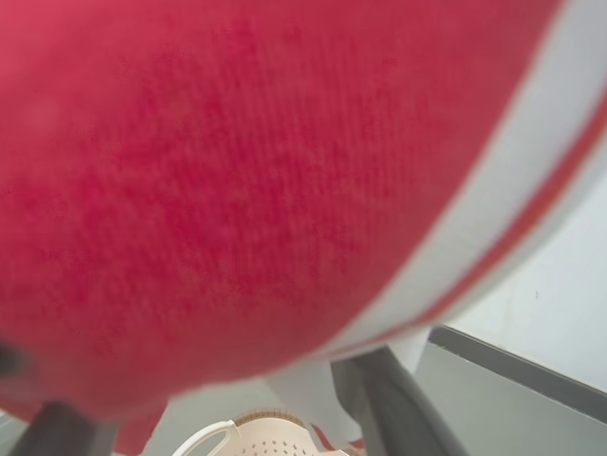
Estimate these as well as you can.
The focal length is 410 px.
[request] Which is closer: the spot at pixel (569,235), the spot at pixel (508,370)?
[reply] The spot at pixel (569,235).
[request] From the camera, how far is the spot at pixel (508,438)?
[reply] ~0.593 m.
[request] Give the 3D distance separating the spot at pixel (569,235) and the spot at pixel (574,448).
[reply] ~0.305 m.
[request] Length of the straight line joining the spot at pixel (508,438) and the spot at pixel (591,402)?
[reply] ~0.124 m.
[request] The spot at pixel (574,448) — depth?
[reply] ~0.570 m.
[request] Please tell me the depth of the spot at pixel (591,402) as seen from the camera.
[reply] ~0.589 m.
